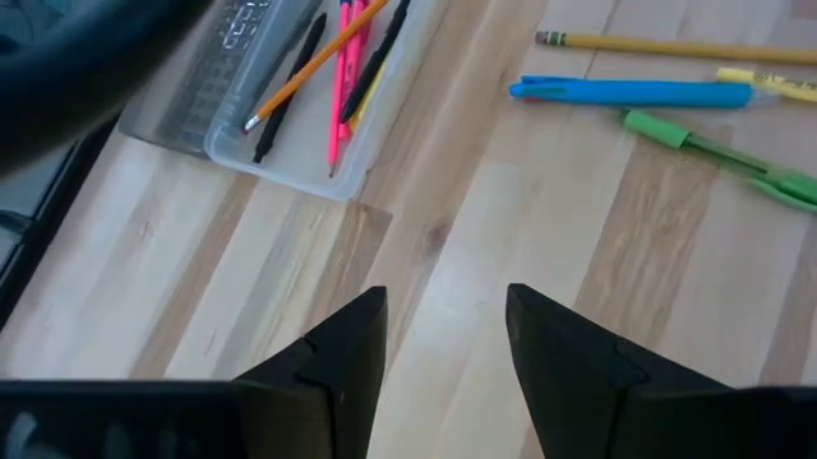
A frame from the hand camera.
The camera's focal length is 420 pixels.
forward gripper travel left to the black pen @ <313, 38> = 29.5 centimetres
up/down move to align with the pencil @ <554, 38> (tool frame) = up by 8.5 centimetres
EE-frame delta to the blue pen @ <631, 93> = right by 12.3 centimetres / up by 5.0 centimetres / forward by 16.8 centimetres
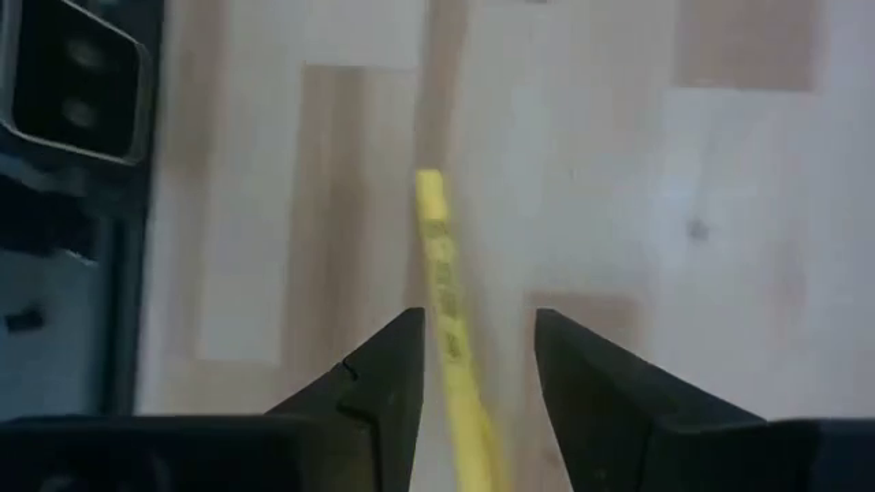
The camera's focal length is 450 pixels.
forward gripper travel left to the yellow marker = 2.0 centimetres
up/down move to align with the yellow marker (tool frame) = down by 6.9 centimetres
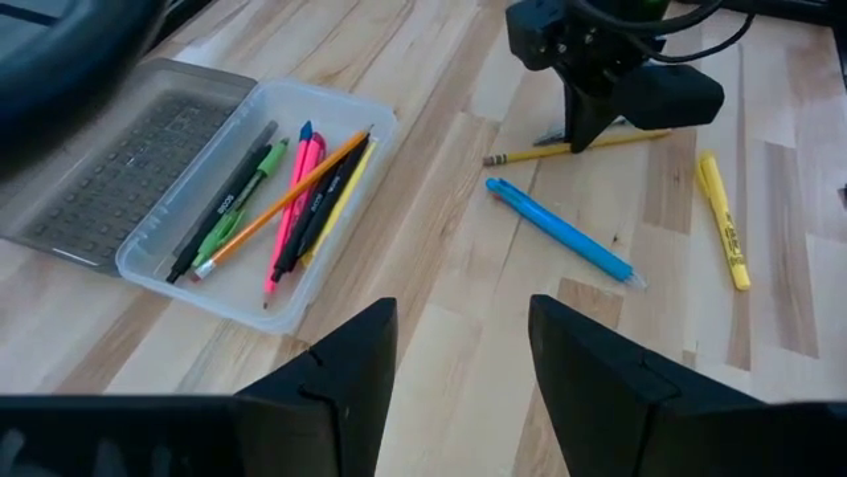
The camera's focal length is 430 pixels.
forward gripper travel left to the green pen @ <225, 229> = 22.1 centimetres
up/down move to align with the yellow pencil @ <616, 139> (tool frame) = up by 1.0 centimetres
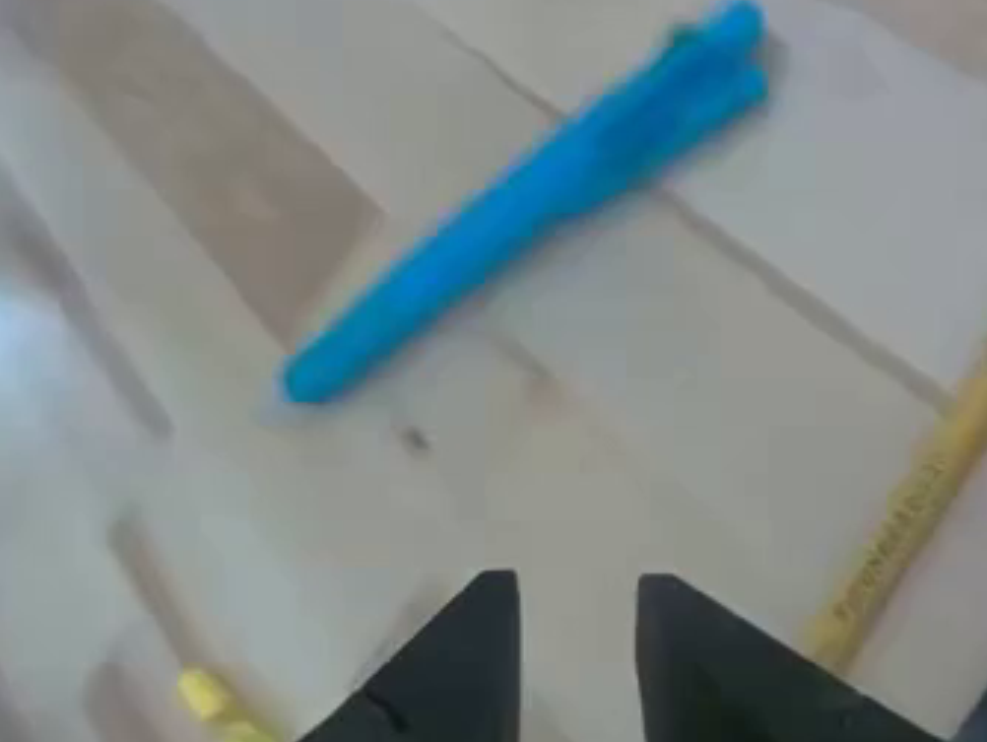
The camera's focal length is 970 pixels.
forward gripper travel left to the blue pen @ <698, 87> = 10.2 centimetres
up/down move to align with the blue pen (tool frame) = up by 5.5 centimetres
